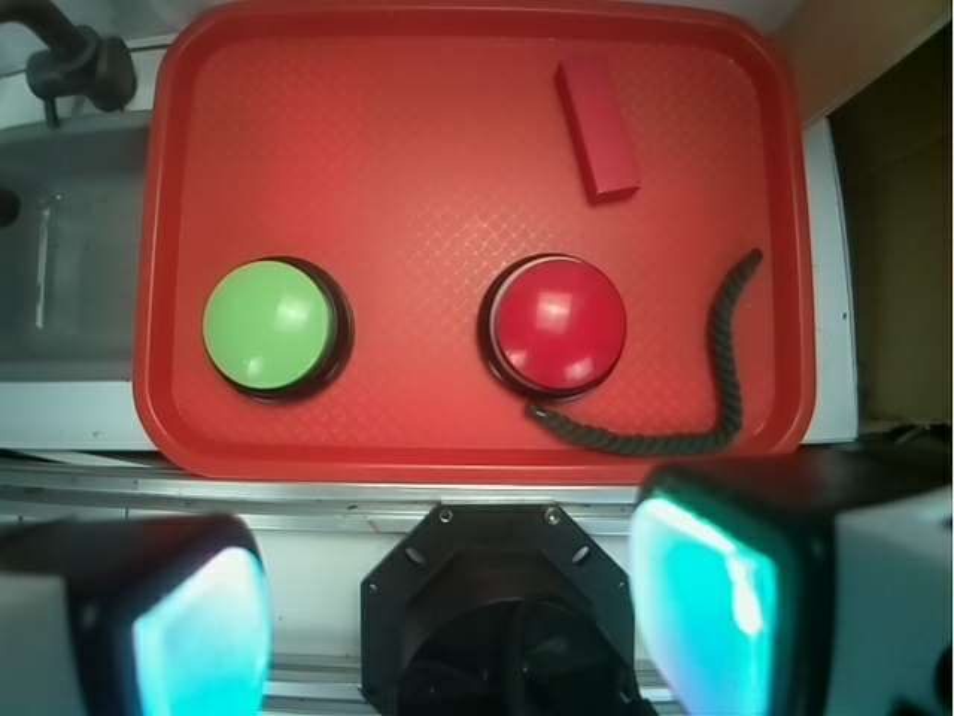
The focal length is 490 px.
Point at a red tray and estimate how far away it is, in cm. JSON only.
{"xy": [403, 120], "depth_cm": 29.5}
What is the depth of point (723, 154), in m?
0.291
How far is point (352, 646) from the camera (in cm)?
27.8
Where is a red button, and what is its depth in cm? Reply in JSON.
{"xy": [561, 327], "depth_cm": 25.2}
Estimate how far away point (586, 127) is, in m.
0.277
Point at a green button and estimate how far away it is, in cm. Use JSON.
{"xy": [269, 327], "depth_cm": 25.5}
